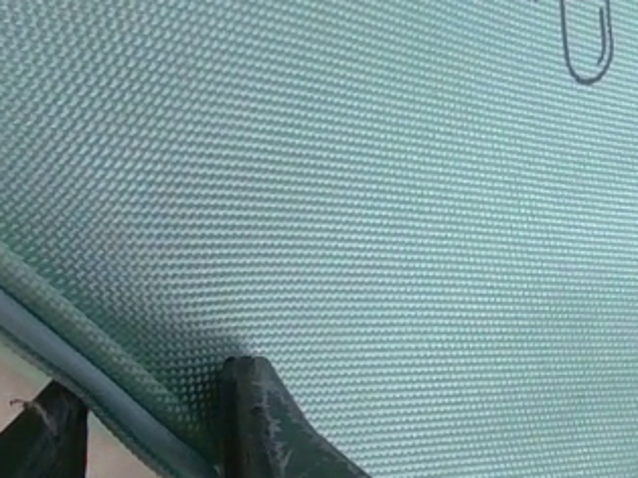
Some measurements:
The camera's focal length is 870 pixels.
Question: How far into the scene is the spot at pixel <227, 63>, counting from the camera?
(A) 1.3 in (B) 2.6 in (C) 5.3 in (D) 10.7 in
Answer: (C)

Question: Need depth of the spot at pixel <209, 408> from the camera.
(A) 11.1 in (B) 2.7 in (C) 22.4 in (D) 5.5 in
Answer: (D)

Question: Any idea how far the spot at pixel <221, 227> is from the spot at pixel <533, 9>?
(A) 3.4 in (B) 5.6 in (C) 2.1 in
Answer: (A)

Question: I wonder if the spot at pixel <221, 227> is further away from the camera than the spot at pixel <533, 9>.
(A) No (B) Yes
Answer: (A)

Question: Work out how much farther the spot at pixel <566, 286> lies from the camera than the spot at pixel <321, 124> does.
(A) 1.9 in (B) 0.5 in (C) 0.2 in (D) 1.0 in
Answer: (A)

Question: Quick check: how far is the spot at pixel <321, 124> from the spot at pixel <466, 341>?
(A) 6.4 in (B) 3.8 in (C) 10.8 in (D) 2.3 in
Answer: (D)

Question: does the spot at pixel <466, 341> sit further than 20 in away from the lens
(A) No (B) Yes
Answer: (A)

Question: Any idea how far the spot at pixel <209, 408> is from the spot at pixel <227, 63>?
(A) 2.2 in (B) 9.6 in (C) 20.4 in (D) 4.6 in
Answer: (A)

